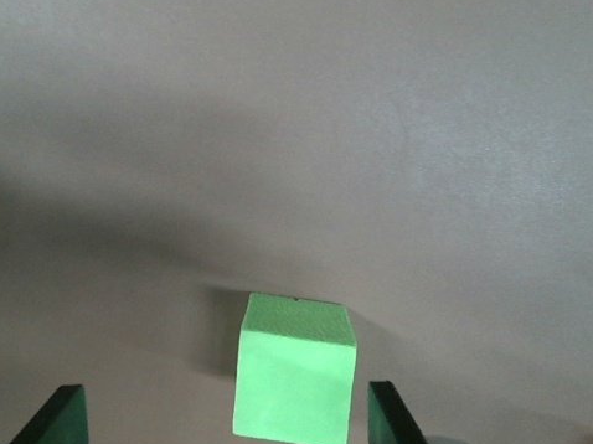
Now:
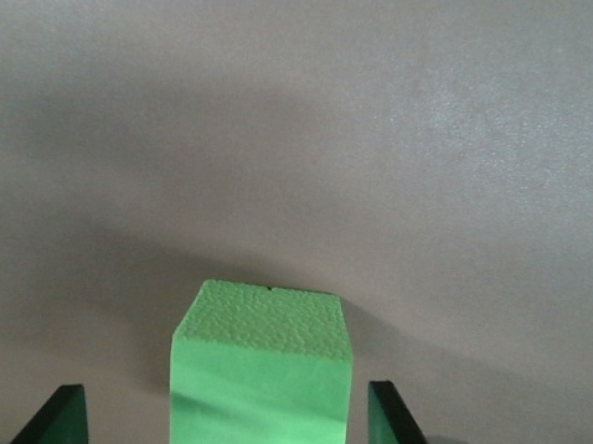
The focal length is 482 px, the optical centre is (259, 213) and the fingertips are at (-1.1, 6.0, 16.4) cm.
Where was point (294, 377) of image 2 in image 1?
[319, 356]
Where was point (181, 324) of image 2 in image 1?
[244, 321]
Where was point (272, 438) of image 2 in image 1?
[303, 396]
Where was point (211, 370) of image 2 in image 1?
[266, 351]
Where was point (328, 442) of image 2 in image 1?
[339, 399]
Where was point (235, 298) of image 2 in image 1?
[274, 305]
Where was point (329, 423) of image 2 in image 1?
[341, 387]
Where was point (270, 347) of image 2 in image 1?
[304, 337]
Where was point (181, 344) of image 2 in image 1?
[246, 334]
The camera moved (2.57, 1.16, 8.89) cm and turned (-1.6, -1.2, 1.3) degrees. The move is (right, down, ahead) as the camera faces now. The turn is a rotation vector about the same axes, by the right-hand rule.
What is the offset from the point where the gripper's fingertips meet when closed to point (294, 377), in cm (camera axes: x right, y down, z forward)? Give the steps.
In image 1: (319, 356)
Lens distortion: small
With the camera's turn undone = (319, 356) rotated by (1.6, 1.2, -1.3) degrees = (332, 340)
Disparity in x = 332 - 294 = 38 px
Pixels from centre = 332 - 259 = 73 px
Depth = (focal length * move right - pixels from centre * move ahead) / disparity = (482 * 2.57 - 73 * 8.89) / 38 = (1238.74 - 648.97) / 38 = 589.77 / 38 = 15.5 cm
Right of the camera = (x - centre x) * depth / focal length = (294 - 259) * 15.5 / 482 = 1.1 cm
Down from the camera = (y - centre y) * depth / focal length = (377 - 213) * 15.5 / 482 = 5.3 cm
From the fingertips = (right, down, depth) - fingertips = (1.1, 5.3, 15.5) - (-1.1, 6.0, 16.4) = (2.2, -0.7, -0.9) cm
Between the fingers? maybe
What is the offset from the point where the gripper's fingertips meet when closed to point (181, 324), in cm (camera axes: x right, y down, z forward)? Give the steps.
In image 1: (244, 321)
Lens distortion: small
With the camera's turn undone = (244, 321) rotated by (1.6, 1.2, -1.3) degrees = (256, 307)
Disparity in x = 256 - 181 = 75 px
Pixels from centre = 256 - 259 = -3 px
Depth = (focal length * move right - pixels from centre * move ahead) / disparity = (482 * 2.57 - (-3) * 8.89) / 75 = (1238.74 - (-26.67)) / 75 = 1265.41 / 75 = 16.9 cm
Right of the camera = (x - centre x) * depth / focal length = (181 - 259) * 16.9 / 482 = -2.7 cm
Down from the camera = (y - centre y) * depth / focal length = (324 - 213) * 16.9 / 482 = 3.9 cm
From the fingertips = (right, down, depth) - fingertips = (-2.7, 3.9, 16.9) - (-1.1, 6.0, 16.4) = (-1.6, -2.1, 0.5) cm
Between the fingers? no
